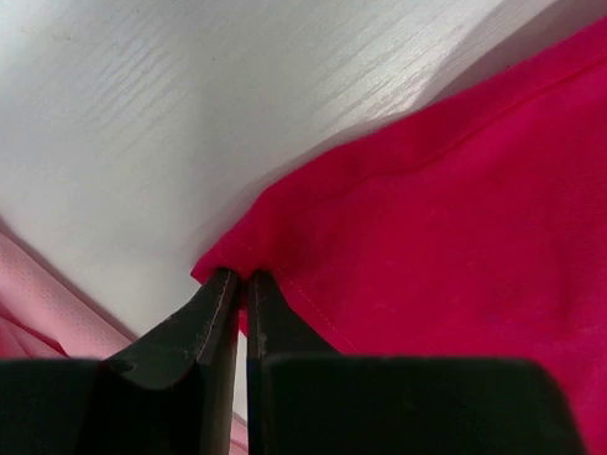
[request] Length of the straight line joining the crimson cloth at x=466, y=202 and the point at x=230, y=76 in centimeters? Number only.
[reply] 7.1
[request] Compare the depth of the point at x=446, y=35 and the point at x=511, y=327. Which is farther?
[reply] point at x=511, y=327
[request] Distance of the point at x=156, y=79 from camera < 23 cm? Yes or no?
[reply] Yes.
[request] Determine whether the crimson cloth at x=466, y=202 is located at a distance greater than 20 cm from the camera. Yes or no?
[reply] No.
[request] Tell me the distance between the point at x=475, y=115 and the point at x=156, y=79. (in centimeters) Number only.
[reply] 7.9
[request] What's the distance from my viewpoint to the point at x=230, y=76 in centimeters? Number only.
[reply] 11.7
